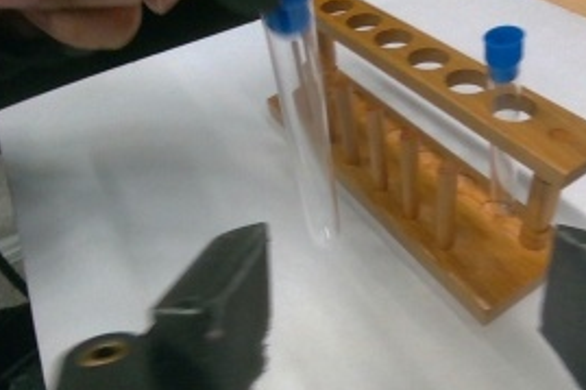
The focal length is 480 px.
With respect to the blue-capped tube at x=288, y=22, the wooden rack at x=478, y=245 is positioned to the right in the frame.
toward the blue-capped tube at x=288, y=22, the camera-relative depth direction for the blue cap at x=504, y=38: closer
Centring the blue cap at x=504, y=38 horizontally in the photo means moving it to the left.
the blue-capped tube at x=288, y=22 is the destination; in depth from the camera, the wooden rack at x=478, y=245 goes closer
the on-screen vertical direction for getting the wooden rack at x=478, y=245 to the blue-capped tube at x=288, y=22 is up
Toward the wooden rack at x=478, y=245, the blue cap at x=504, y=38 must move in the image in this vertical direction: down.
